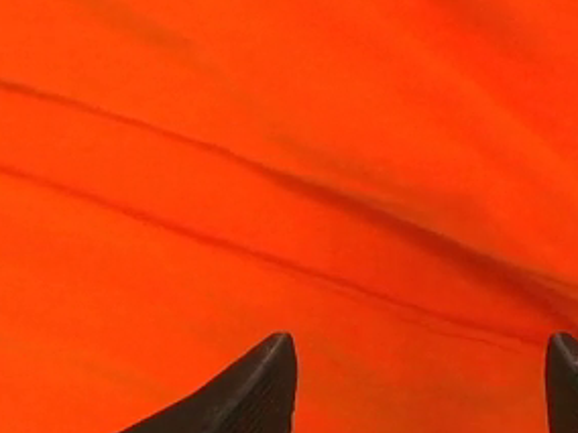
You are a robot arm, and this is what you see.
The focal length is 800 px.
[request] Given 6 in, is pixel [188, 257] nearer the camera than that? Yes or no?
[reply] no
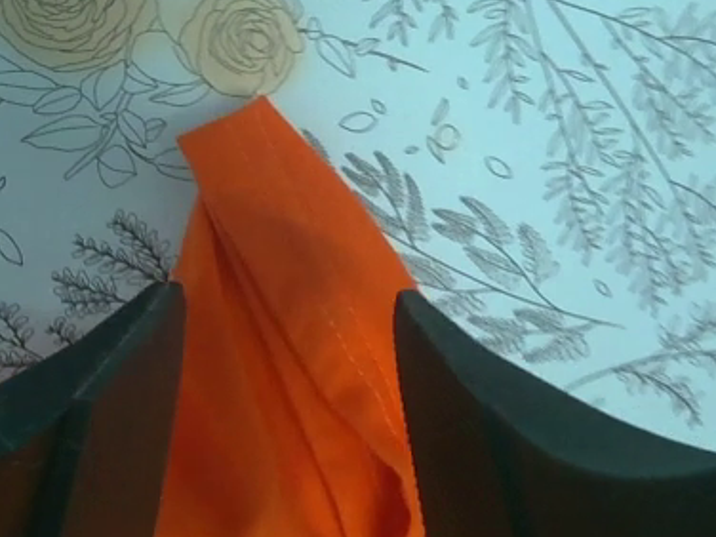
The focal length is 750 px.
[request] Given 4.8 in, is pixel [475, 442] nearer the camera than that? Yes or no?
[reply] yes
